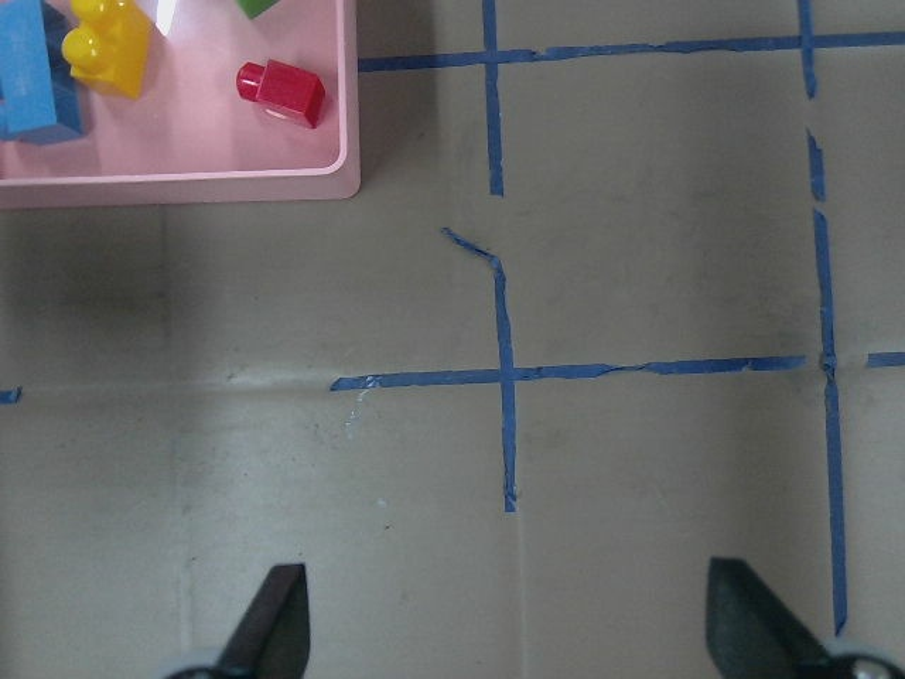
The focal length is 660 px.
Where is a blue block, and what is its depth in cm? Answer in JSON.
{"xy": [38, 106], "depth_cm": 46.8}
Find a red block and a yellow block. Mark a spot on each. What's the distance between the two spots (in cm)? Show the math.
Red block: pixel (287, 91), depth: about 46.1 cm
Yellow block: pixel (105, 50), depth: about 45.6 cm
Gap across the image: about 12.9 cm
Depth gap = 46.1 - 45.6 = 0.5 cm
Total distance = sqrt(gap across the image^2 + depth gap^2) = sqrt(12.9^2 + 0.5^2) = 12.9 cm
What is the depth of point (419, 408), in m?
0.491
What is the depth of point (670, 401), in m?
0.487
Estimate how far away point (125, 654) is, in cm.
49.3
